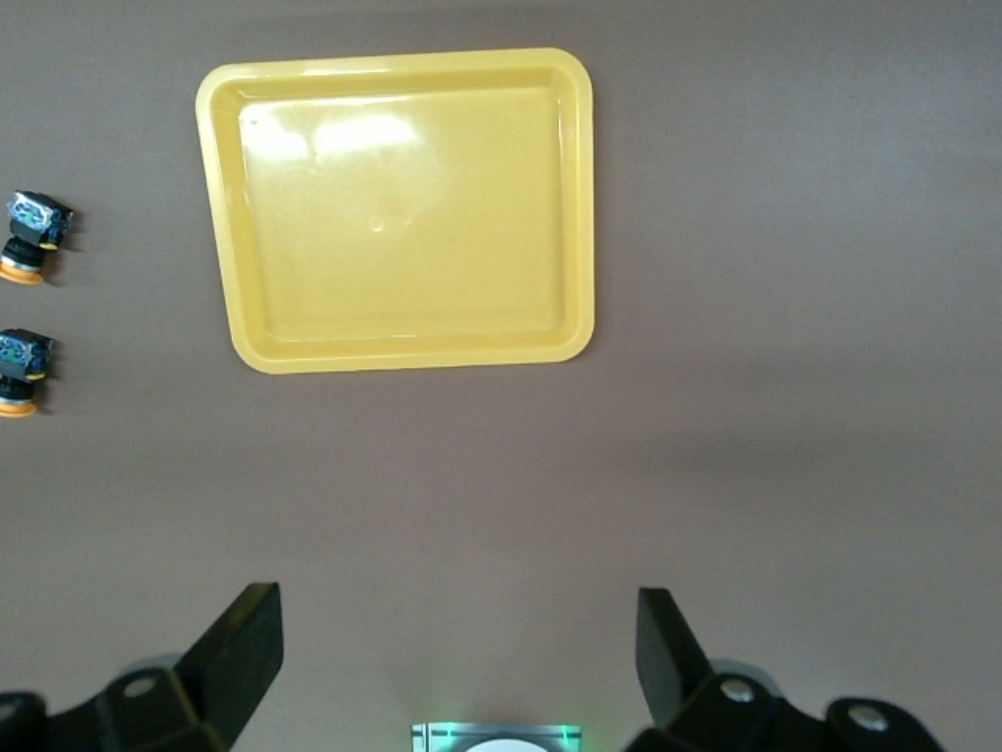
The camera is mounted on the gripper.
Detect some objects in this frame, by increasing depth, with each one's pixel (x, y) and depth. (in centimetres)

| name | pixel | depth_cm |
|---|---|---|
| small blue black robot | [39, 223] | 53.2 |
| yellow plastic tray | [436, 209] | 55.4 |
| small blue black robot | [25, 356] | 55.8 |

